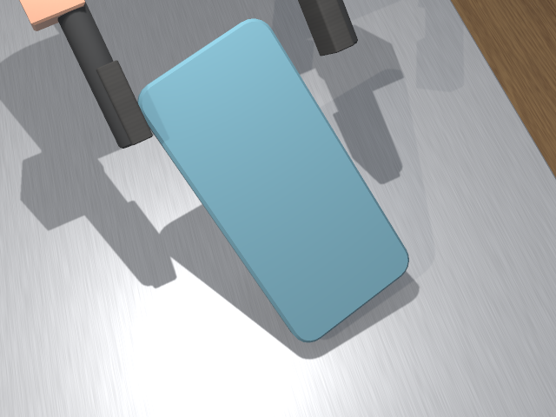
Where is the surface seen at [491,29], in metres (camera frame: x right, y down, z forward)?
(0.405, -0.341, 1.367)

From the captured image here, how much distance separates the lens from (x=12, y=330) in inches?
14.81

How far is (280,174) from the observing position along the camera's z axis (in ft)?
1.127

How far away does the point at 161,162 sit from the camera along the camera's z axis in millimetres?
432

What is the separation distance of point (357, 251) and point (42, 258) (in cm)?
17.5

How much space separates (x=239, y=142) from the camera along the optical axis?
1.102 ft

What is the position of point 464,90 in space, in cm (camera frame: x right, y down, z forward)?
(12.0, -7.6, 46.2)

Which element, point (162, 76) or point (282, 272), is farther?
point (282, 272)

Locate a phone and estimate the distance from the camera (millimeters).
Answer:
[274,178], 343 millimeters

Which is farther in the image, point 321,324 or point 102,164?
point 102,164

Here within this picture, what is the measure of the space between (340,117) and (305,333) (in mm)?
152

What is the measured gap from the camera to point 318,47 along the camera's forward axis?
35.4 centimetres

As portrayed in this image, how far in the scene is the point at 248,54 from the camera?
332 mm

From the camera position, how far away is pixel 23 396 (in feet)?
1.175

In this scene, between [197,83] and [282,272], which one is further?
[282,272]

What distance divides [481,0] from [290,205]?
1201 mm

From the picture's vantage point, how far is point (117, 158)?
1.421ft

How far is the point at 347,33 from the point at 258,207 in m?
0.091
